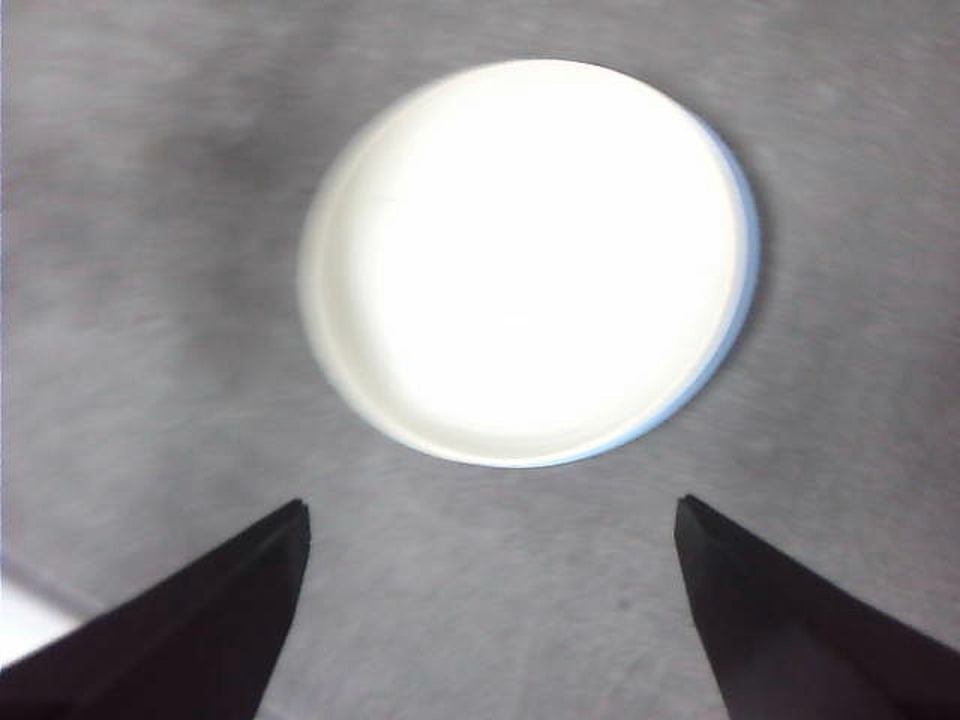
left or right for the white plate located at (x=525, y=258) right
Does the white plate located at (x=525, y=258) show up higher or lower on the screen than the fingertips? higher
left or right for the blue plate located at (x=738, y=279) right
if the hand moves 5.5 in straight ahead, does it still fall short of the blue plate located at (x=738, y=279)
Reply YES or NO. YES
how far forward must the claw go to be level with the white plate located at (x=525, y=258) about 23.8 cm
